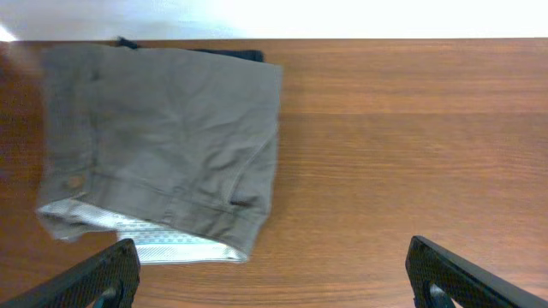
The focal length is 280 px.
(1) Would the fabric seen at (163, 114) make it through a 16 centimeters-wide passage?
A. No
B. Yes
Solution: A
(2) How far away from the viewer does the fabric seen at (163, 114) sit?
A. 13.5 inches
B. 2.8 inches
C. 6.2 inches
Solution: A
